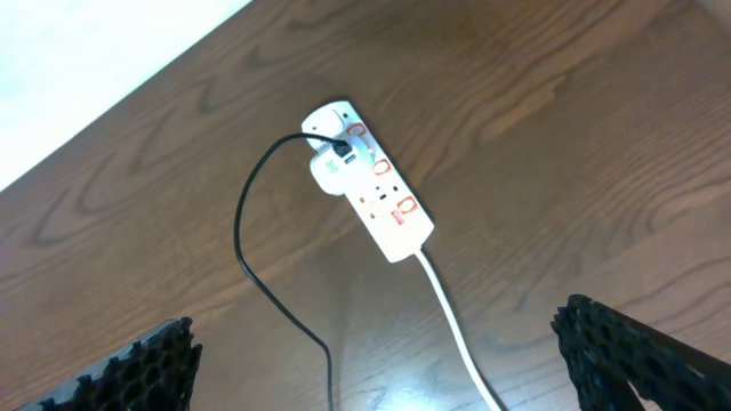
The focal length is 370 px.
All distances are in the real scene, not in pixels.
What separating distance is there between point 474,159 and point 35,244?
25.26 inches

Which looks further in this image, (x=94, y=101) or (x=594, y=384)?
(x=94, y=101)

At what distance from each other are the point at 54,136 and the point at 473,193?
0.601 meters

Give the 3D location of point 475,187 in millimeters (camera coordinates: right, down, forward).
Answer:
(133, -18, 435)

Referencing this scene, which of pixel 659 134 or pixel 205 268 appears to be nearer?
pixel 659 134

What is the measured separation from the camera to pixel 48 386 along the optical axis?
51.9cm

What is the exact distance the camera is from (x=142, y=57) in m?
0.505

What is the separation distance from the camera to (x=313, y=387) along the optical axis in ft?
1.463

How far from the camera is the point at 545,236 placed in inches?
16.27

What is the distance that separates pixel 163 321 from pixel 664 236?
61.0 centimetres

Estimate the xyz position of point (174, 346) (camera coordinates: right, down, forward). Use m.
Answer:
(-0.043, 0.033, 0.085)

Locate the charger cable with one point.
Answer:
(238, 230)

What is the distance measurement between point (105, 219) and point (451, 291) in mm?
490

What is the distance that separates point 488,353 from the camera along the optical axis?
41.2 cm

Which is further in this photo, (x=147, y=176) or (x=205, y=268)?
(x=147, y=176)

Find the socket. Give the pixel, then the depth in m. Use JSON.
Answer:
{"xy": [371, 187], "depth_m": 0.431}

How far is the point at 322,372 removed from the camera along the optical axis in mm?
445

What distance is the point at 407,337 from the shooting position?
1.412 ft

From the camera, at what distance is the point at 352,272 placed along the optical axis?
17.77 inches
